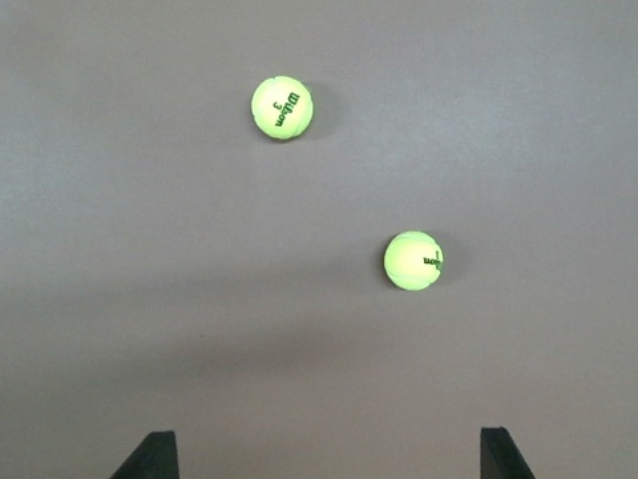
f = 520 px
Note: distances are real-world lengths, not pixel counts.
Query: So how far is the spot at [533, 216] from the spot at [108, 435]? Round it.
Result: Roughly 0.61m
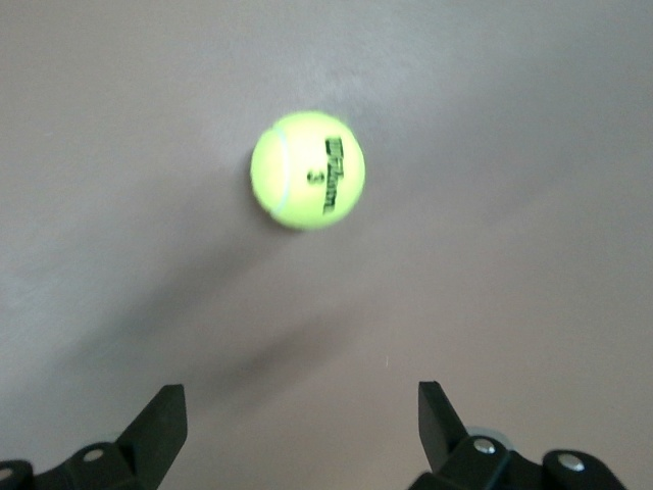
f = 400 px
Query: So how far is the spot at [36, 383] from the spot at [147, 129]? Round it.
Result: Roughly 0.19m
